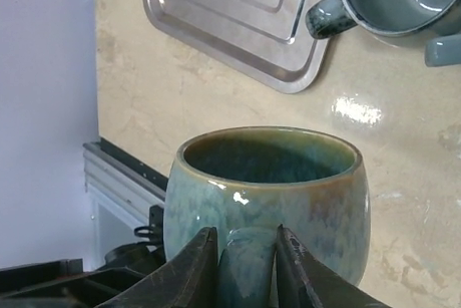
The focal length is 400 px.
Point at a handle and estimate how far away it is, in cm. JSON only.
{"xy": [456, 49], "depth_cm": 19.8}
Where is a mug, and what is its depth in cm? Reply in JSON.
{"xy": [318, 202], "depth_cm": 16.0}
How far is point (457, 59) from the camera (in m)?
0.199
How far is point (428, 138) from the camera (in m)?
0.317
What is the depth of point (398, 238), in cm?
36.0
